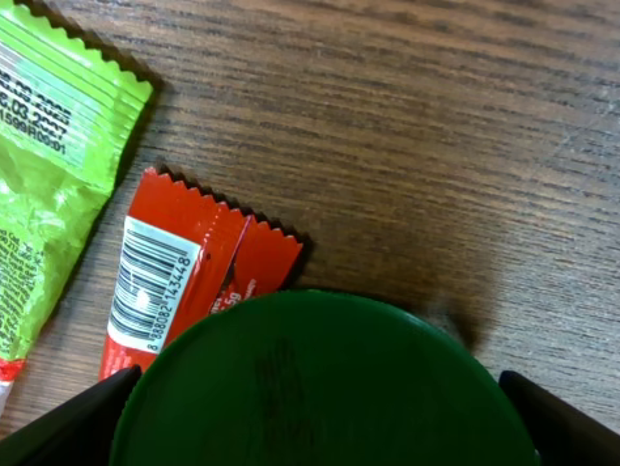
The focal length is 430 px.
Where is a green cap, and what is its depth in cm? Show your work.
Pixel: (313, 381)
Edges: (140, 380), (492, 380)
Size in pixels = 492 - 140 = 352 px
Actual size ~ 6.3 cm
Distance from the camera = focal length * actual size / size in pixels = 430 * 6.3 / 352 = 7.7 cm
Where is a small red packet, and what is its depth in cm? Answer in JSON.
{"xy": [208, 257], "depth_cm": 8.7}
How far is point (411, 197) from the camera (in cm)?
8.2
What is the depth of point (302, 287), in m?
0.10
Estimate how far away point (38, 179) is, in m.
0.08
